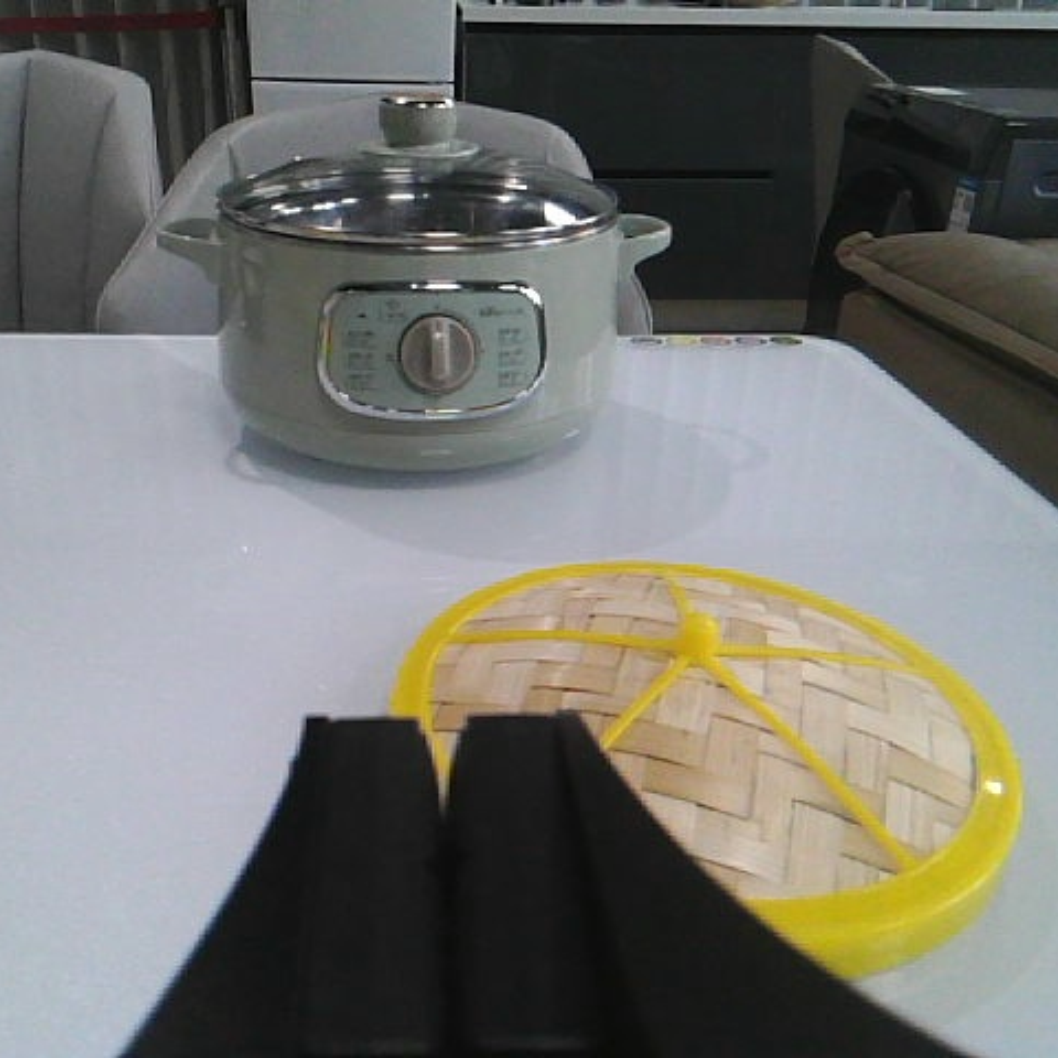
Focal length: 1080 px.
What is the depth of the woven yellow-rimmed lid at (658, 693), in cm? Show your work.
Actual size ≈ 21.7 cm
Endpoints: (471, 597), (1000, 869)
Size in pixels = √((1000 − 471)² + (869 − 597)²) = 595 px
Depth = focal length × actual size ÷ size in pixels = 1080 × 21.7 ÷ 595 = 39.4 cm
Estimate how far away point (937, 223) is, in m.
1.828
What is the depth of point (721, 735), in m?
0.361
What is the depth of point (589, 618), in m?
0.427
